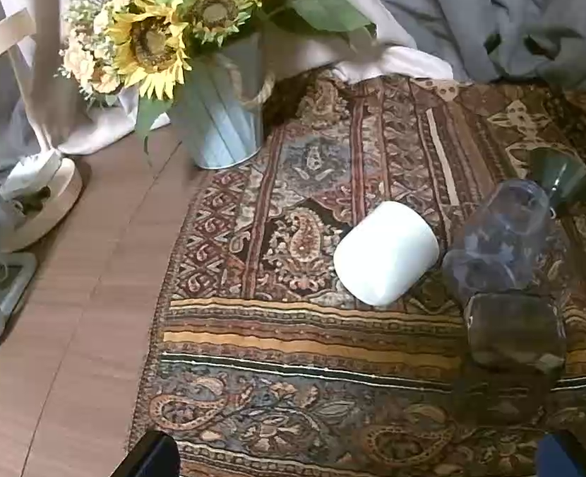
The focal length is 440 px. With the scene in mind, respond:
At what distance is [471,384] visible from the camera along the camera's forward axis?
0.286m

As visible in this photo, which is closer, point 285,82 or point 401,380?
point 401,380

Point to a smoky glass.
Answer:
(514,334)

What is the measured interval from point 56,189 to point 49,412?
1.083 ft

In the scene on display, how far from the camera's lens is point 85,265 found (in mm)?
471

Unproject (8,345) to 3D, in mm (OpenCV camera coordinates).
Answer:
(-334, 104, 412)

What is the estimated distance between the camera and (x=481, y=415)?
0.267 meters

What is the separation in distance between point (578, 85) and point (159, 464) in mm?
661

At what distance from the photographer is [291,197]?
1.561ft

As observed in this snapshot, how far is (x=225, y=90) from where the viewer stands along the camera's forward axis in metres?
0.460

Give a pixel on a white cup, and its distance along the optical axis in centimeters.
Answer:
[385,253], 32.3 centimeters

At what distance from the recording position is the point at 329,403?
0.299 m

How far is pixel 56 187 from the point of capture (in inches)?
21.92

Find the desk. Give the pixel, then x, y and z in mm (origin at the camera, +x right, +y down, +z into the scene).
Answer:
(80,324), at (-224, 80, 407)

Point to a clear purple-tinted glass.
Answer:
(506, 239)

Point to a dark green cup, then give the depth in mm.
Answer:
[559,175], 365 mm

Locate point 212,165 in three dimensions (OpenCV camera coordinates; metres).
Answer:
(-0.103, -0.094, 0.543)

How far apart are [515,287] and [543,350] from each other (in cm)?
9.6

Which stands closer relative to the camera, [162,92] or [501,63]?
[162,92]

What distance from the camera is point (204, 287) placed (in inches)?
15.92

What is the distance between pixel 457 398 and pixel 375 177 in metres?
0.271

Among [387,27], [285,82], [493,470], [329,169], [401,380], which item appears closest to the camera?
[493,470]
